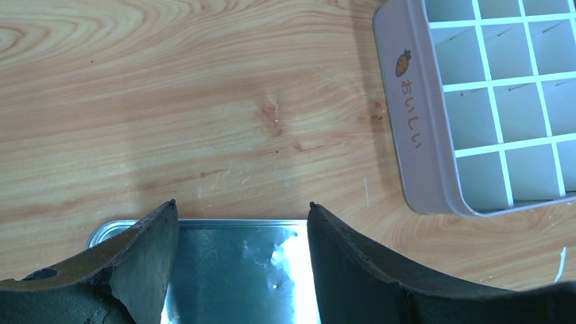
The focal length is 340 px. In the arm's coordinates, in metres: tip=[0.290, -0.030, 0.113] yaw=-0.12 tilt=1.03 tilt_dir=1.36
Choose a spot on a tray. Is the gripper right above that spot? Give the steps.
Tray: pixel (240, 311)
Going straight down, the gripper lands at: (221, 212)
Offset right in the picture: about 0.016 m
Offset up in the picture: about -0.071 m
Picture right, in the arm's axes = (cos(yaw), sin(yaw)) = (cos(-0.12), sin(-0.12)) = (0.993, -0.120)
Picture up, in the arm's axes = (-sin(yaw), cos(yaw)) = (0.120, 0.993)
Move = offset right * picture right + offset up * picture up = 0.016 * (0.993, -0.120) + (-0.071) * (0.120, 0.993) = (0.007, -0.072) m
New position = tip + move = (0.290, -0.030) + (0.007, -0.072) = (0.297, -0.102) m
Length of the move = sqrt(0.007^2 + (-0.072)^2) = 0.072 m
Lined up (within 0.02 m)? 0.072 >= 0.02, so no
